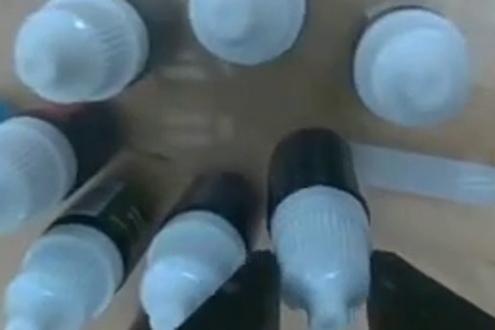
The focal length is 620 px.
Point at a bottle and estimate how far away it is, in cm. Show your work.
Pixel: (317, 202)
Opposite edges: (272, 237), (369, 227)
Apparent size = sqrt((369 - 272)^2 + (237 - 227)^2) = 98 px
Actual size ≈ 1.7 cm
Depth = focal length * actual size / apparent size = 620 * 1.7 / 98 = 10.8 cm
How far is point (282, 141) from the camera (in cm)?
13.8
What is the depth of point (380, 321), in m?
0.097
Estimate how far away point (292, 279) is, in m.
0.100
